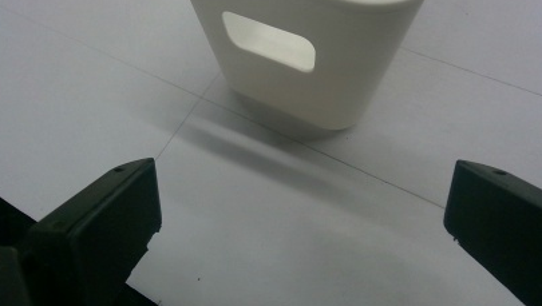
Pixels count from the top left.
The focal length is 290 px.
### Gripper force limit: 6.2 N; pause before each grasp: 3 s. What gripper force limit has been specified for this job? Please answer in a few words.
A limit of 6.2 N

### I'm trying to tell which is farther from the camera, the white bin at pixel (x=312, y=80) or the surface at (x=430, y=148). Return JSON.
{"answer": "surface at (x=430, y=148)"}

### The surface at (x=296, y=214) — depth, in cm? Round it. Return JSON.
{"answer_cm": 16}

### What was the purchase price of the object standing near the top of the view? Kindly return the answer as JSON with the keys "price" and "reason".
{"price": null, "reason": "The purchase price cannot be determined from the photo."}

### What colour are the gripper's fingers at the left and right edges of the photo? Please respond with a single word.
Black

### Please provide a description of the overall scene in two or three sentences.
The photo looks down on a pale surface crossed by thin, straight lines. A white container with an elongated opening in its side stands near the top of the view, partly cut off by the frame. Two dark gripper fingers intrude from the left and right edges.

### How far off is the surface at (x=153, y=287) from whoever took this picture, in cm? Round it. Return JSON.
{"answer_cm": 15}

### Distance of the surface at (x=214, y=230) from the lens, in cm? Round it. Return JSON.
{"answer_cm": 16}

